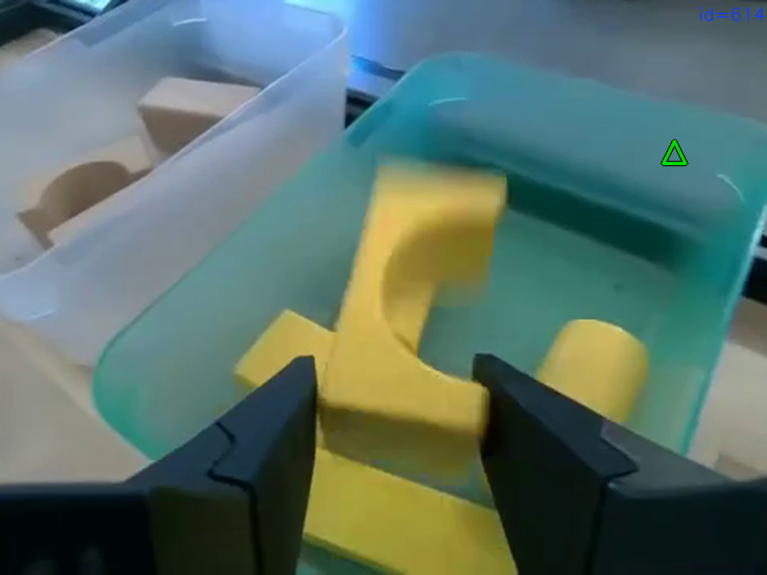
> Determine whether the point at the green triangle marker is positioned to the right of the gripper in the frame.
Yes.
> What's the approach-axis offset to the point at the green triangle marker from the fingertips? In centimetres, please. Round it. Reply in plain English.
The fingertips would draw even with the point at the green triangle marker after a forward move of 9 centimeters.
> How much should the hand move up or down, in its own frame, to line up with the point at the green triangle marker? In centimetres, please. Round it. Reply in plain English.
The up/down offset of the point at the green triangle marker from the tool axis, in the tool frame, is 4 centimeters up.
